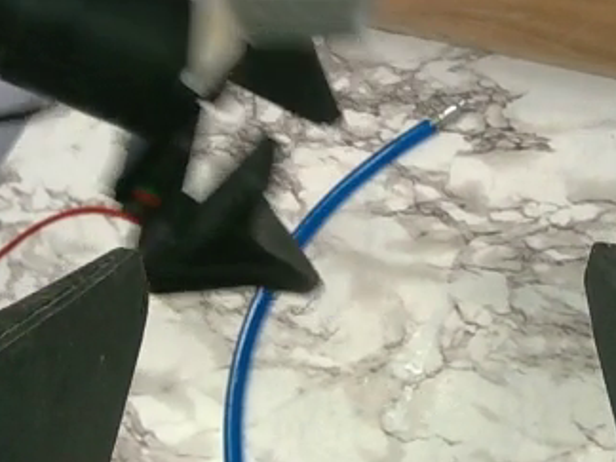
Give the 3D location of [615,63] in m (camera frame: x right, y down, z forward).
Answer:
(0.227, -0.123, 0.524)

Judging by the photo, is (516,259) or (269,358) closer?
(516,259)

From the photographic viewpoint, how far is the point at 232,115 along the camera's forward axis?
2.269 ft

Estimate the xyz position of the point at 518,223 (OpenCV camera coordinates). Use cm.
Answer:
(15.0, -0.5, 52.2)

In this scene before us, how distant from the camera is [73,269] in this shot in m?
0.700

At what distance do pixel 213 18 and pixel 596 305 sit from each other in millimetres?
164

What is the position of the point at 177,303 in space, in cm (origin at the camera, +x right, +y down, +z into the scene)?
(-10.4, 5.8, 63.0)

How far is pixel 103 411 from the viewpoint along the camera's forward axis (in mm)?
133

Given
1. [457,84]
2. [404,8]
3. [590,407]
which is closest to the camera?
[590,407]

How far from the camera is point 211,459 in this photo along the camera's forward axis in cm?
55.7

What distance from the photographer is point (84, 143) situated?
0.766 metres

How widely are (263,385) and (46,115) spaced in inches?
16.50

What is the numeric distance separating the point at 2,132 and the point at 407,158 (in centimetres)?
48.8

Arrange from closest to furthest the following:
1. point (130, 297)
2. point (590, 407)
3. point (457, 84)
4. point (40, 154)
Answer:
point (130, 297) < point (590, 407) < point (457, 84) < point (40, 154)

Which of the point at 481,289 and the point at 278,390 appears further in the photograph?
the point at 278,390

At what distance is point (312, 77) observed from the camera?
0.361m

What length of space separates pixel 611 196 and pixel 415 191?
5.78 inches

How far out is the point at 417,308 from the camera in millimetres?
531

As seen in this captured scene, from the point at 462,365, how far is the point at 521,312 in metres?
0.053

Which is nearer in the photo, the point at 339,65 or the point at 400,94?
the point at 400,94

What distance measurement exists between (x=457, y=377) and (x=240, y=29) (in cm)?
33.0

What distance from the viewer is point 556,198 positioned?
516mm

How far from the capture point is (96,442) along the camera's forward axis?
130mm
